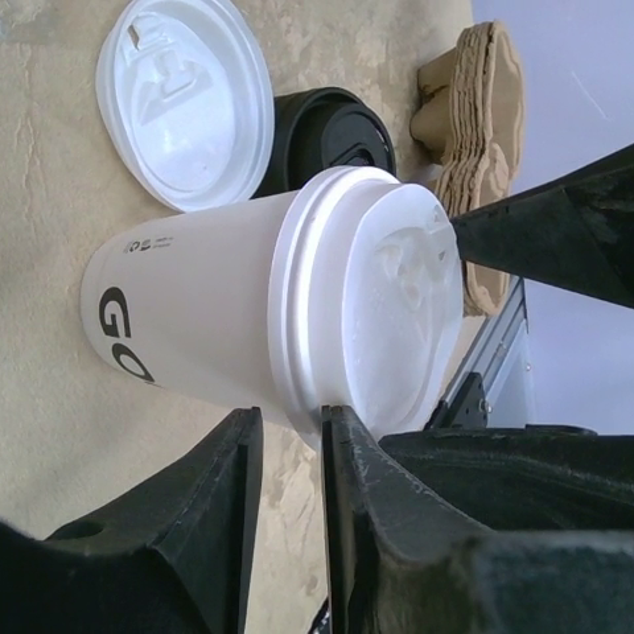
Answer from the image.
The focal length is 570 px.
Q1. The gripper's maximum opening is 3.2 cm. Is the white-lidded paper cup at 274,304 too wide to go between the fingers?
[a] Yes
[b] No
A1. a

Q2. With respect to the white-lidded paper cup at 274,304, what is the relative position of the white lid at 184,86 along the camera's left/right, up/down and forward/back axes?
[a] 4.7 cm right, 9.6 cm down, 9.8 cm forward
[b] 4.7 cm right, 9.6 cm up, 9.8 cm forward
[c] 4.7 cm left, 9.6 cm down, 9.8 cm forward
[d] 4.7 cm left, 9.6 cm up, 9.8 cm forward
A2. d

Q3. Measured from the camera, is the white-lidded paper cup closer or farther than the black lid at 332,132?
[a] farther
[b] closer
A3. b

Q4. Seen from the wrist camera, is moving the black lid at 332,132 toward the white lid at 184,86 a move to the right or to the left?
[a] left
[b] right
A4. a

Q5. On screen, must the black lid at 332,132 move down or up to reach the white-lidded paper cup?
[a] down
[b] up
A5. a

